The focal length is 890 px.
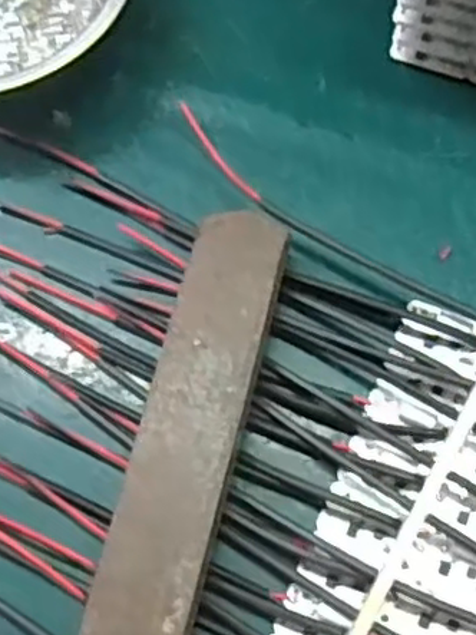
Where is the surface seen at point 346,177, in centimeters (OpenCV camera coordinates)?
(4.5, -5.7, 37.2)

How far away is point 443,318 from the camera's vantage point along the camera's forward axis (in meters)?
0.34

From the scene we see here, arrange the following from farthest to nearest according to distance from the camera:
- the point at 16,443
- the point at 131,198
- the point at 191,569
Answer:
the point at 131,198
the point at 16,443
the point at 191,569

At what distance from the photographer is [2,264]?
0.37 meters

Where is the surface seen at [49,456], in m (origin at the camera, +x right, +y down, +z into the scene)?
(-0.071, 0.052, 0.333)

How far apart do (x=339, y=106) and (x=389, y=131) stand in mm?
24

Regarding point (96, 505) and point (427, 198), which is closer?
point (96, 505)

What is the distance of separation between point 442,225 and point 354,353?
0.07 meters

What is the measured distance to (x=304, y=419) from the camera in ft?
1.09

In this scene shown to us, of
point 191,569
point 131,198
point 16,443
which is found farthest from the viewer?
point 131,198

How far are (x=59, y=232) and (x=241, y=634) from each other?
17.8 cm

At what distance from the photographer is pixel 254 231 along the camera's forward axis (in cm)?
34.4

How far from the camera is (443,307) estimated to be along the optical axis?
0.35m

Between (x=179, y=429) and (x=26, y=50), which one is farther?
(x=26, y=50)

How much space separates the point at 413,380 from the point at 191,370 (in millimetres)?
85

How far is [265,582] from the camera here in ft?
1.02

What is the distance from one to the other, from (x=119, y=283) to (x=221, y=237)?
0.155 feet

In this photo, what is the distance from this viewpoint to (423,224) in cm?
36.1

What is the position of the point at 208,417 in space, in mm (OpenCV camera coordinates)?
(-10, 36, 316)

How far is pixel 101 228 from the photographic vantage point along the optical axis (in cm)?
37.2

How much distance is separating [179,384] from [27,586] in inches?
3.56

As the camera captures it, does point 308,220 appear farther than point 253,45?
No

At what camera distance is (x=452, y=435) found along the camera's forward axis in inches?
12.31
